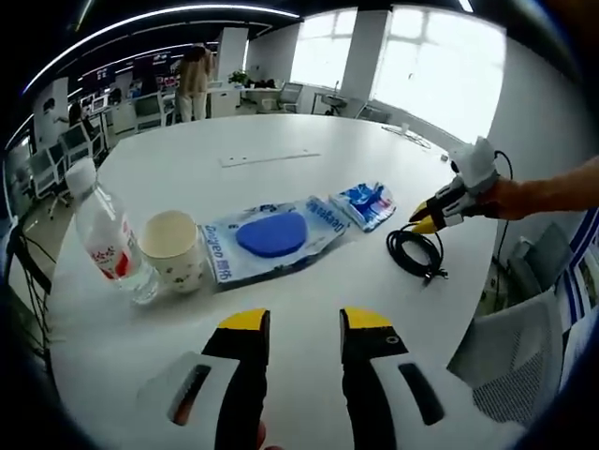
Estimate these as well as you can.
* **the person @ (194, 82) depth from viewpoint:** 160 cm.
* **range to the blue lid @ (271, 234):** 28 cm.
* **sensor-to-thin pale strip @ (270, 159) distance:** 49 cm.
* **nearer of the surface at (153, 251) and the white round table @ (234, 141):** The surface at (153, 251).
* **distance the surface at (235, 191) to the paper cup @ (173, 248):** 22 cm.
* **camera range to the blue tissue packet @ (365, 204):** 36 cm.
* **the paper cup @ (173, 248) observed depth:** 16 cm.
